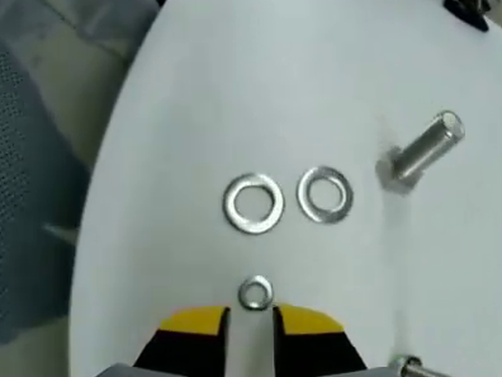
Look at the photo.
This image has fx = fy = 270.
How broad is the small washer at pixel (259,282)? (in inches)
0.7 inches
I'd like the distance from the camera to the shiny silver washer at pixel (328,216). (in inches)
6.0 inches
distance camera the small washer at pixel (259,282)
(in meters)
0.140 meters
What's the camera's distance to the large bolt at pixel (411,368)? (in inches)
4.4 inches
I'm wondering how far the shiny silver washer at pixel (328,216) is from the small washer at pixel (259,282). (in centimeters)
5.6 centimeters
